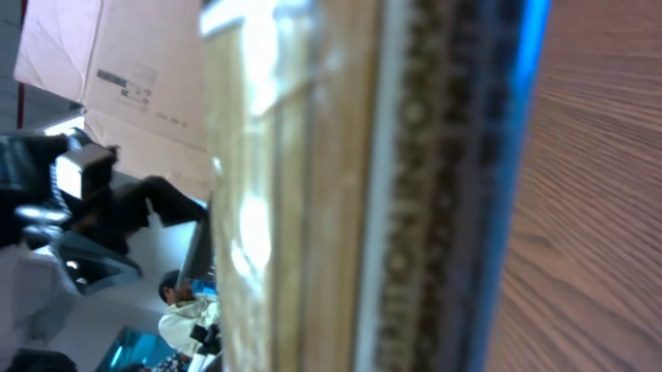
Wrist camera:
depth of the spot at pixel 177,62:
83 centimetres
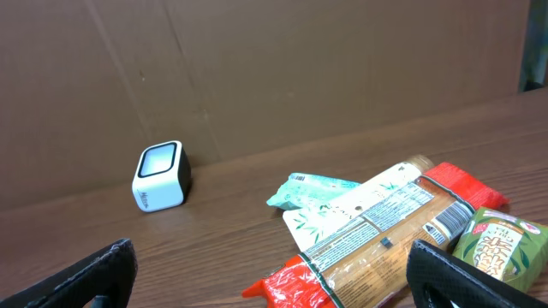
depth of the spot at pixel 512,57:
55 centimetres
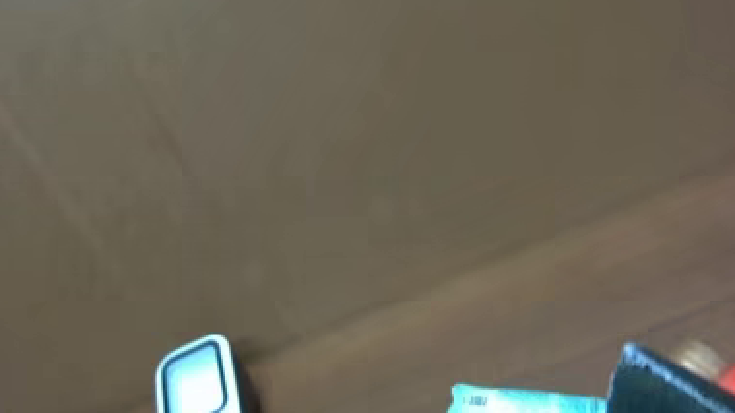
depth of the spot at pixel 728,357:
54 centimetres
